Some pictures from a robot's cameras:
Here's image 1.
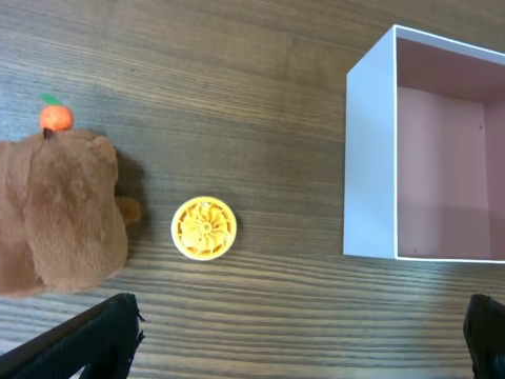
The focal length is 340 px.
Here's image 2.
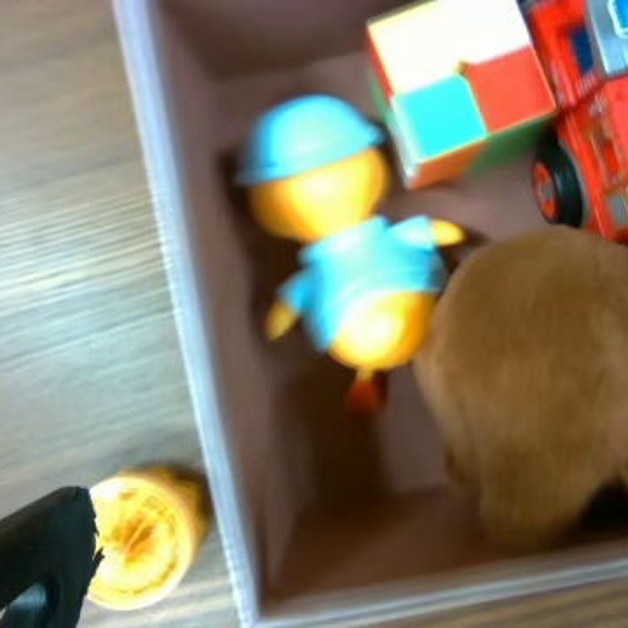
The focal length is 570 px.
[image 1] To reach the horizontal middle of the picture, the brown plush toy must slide right.
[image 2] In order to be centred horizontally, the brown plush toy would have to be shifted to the left.
